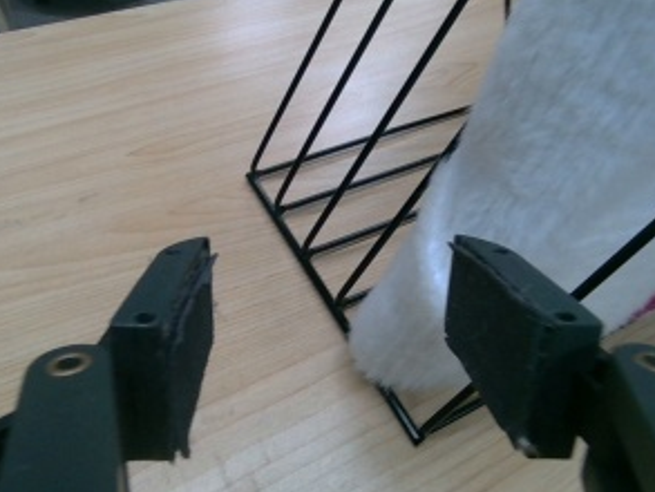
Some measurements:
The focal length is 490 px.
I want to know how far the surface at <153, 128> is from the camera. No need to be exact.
Approximately 29 cm.
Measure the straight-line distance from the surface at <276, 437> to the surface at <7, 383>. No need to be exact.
Best guess: 11 cm.
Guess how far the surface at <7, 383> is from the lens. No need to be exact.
Roughly 18 cm.
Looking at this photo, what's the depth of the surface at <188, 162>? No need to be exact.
Close to 27 cm.
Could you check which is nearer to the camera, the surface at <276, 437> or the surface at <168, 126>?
The closer one is the surface at <276, 437>.
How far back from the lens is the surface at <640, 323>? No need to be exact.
Depth: 23 cm.
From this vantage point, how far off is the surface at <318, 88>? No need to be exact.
Looks like 33 cm.
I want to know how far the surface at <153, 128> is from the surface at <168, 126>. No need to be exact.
It's about 1 cm.
